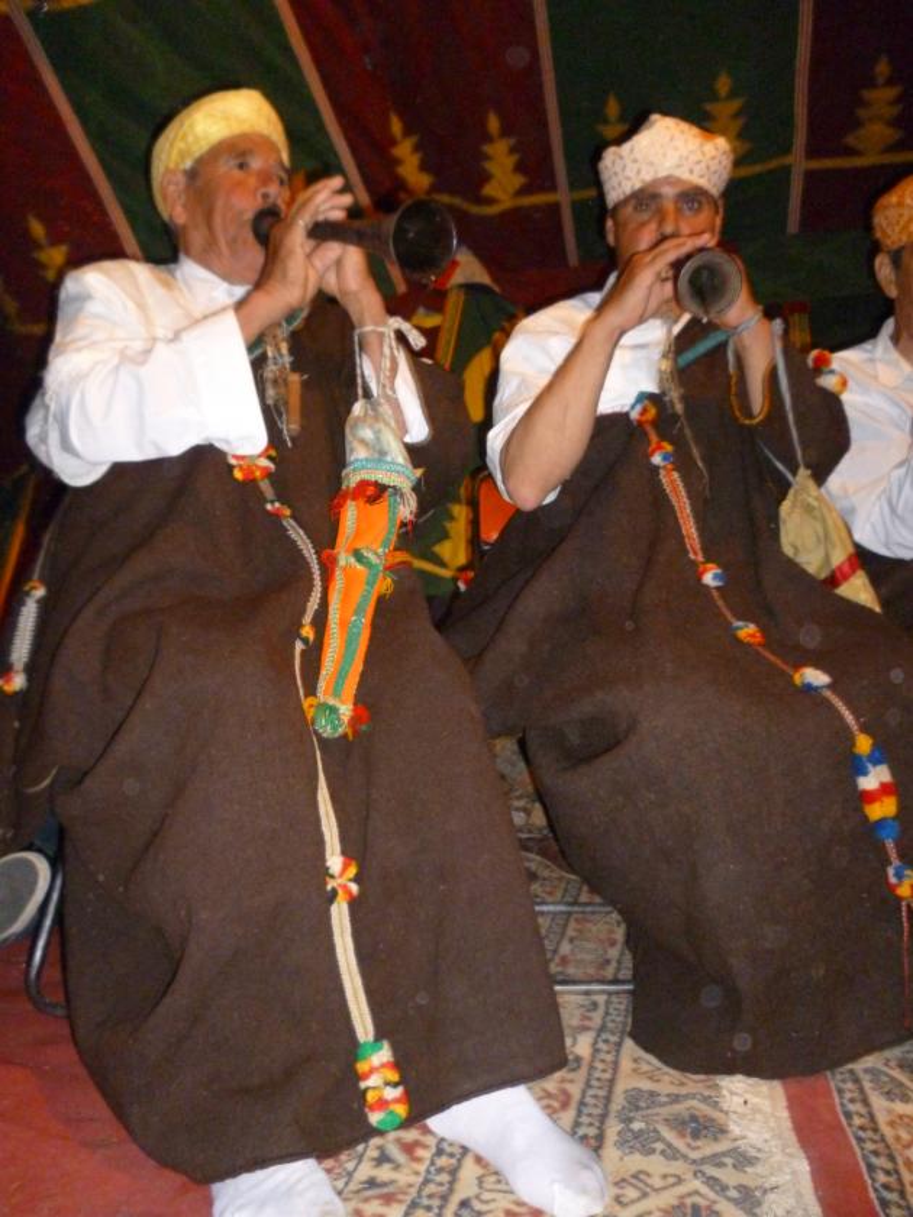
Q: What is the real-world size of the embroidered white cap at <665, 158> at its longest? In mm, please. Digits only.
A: 193
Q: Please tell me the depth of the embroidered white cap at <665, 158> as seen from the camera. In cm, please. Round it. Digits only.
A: 254
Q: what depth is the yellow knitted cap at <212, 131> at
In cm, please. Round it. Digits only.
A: 253
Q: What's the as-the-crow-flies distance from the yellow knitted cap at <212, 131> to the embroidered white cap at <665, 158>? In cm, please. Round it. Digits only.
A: 65
